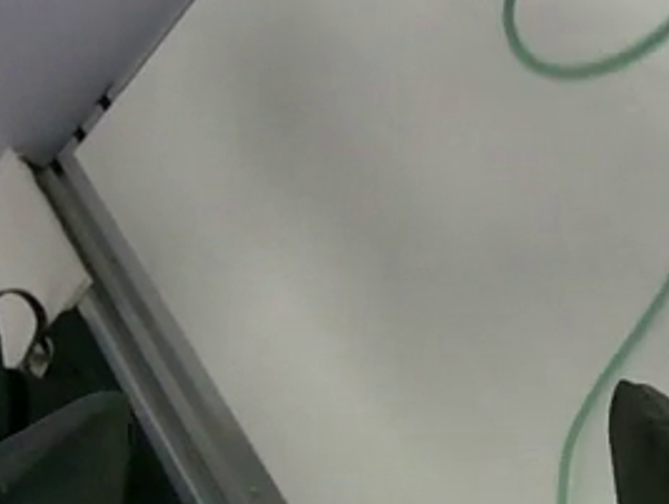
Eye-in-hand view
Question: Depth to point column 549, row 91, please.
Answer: 44.8 cm

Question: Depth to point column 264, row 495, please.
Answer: 46.3 cm

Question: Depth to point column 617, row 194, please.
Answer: 40.4 cm

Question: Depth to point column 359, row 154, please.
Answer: 51.2 cm

